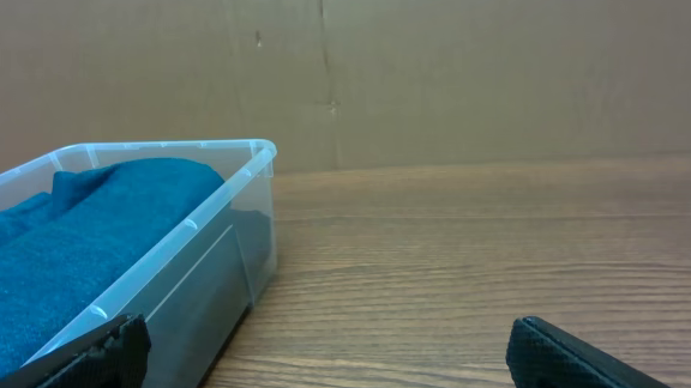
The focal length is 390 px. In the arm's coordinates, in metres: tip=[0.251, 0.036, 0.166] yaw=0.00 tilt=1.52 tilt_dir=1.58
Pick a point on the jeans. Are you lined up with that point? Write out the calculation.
Jeans: pixel (55, 238)
Going straight down, the gripper lands: below the picture
Gap right in the picture ≈ -0.196 m
Gap up in the picture ≈ 0.150 m
Picture right, in the arm's axes = (cos(yaw), sin(yaw)) = (cos(0.00), sin(0.00)) = (1.000, 0.000)
Picture up, in the arm's axes = (-sin(yaw), cos(yaw)) = (0.000, 1.000)
Move = gap right × picture right + gap up × picture up = -0.196 × (1.000, 0.000) + 0.150 × (0.000, 1.000) = (-0.196, 0.150) m
New position = tip + move = (0.251, 0.036) + (-0.196, 0.150) = (0.055, 0.186) m
Distance to move = √((-0.196)² + 0.150²) = 0.247 m
Lined up (within 0.02 m)? 0.247 ≥ 0.02, so no
